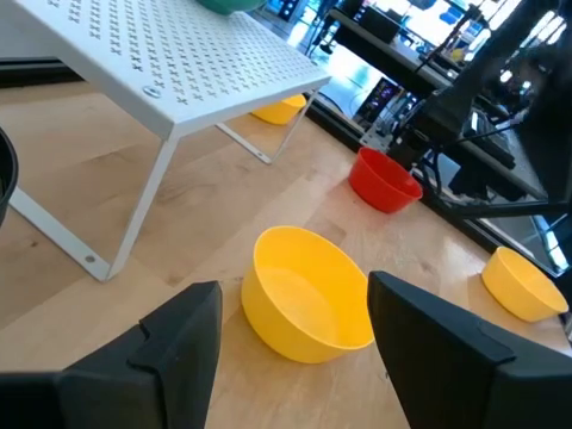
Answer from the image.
- Please identify which of the spot at x=44, y=263 and the spot at x=358, y=252 is nearest the camera.
- The spot at x=44, y=263.
- Depth-wise, the spot at x=55, y=273 or the spot at x=22, y=336: which comes first?
- The spot at x=22, y=336.
- Which object has the greater depth, the spot at x=414, y=316 or the spot at x=297, y=280?
- The spot at x=297, y=280.
- how far apart the spot at x=297, y=280 and the spot at x=219, y=157
A rough figure will do. Don't use digits.
- Nineteen centimetres.
- In this picture, how far from the camera is the spot at x=219, y=157? A rough figure will do. Don't use digits.
- Forty-seven centimetres.
